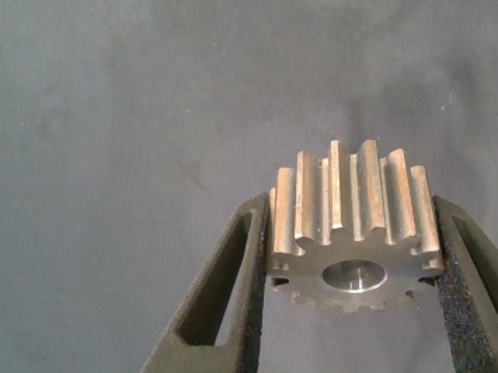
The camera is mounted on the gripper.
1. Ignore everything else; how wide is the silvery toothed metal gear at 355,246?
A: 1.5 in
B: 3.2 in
A
